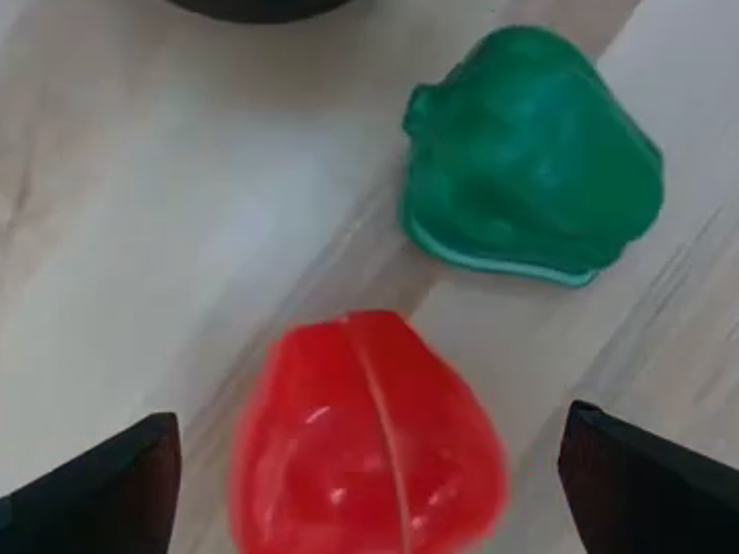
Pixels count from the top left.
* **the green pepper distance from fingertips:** 64 mm
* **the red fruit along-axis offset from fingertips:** 13 mm
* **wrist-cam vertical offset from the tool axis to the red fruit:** 11 mm down
